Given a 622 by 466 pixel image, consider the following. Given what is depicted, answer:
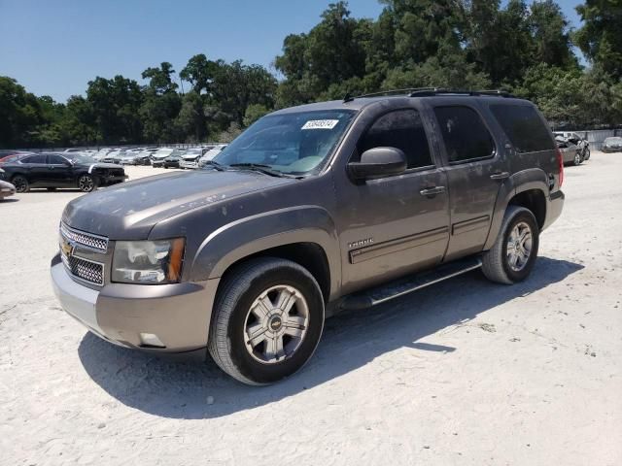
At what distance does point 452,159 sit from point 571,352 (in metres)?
1.84

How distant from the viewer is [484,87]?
175 ft

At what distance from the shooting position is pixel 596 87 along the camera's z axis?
4497 centimetres

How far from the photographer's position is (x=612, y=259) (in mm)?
6484

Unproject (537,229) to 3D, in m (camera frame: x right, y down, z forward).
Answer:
(2.42, -0.04, 5.63)

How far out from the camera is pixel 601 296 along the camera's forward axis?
5164 mm

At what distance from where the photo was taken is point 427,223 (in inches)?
172

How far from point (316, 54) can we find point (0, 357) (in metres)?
74.4

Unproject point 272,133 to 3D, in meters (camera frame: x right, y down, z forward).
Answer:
(-0.33, -0.86, 4.57)

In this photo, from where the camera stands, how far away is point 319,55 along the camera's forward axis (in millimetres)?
73688

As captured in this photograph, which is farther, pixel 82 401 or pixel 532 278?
pixel 532 278

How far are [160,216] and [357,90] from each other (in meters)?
68.0

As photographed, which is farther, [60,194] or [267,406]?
[60,194]

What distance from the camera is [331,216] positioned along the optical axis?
146 inches

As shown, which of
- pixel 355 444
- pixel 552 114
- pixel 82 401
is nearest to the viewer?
pixel 355 444

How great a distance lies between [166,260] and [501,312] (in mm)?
3119

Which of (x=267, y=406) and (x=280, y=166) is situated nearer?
(x=267, y=406)

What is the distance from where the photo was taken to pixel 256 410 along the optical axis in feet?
10.6

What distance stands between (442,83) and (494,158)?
51.7 m

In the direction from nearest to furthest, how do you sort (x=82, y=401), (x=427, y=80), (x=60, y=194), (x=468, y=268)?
1. (x=82, y=401)
2. (x=468, y=268)
3. (x=60, y=194)
4. (x=427, y=80)

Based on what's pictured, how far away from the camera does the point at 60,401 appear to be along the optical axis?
337 cm

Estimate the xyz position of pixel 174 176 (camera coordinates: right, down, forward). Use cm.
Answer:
(-111, -46, 430)

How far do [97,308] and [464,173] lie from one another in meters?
3.20
